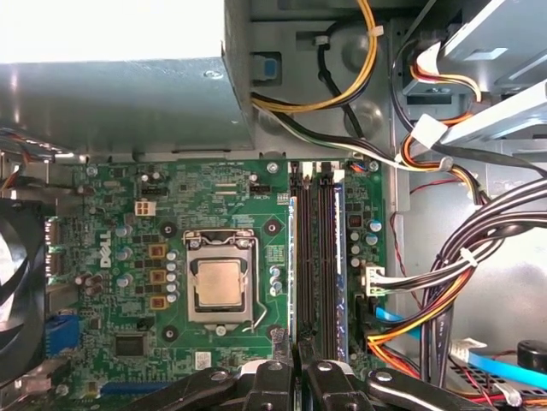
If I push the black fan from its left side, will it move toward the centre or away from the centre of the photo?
toward the centre

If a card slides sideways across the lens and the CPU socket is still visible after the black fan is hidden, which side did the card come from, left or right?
left

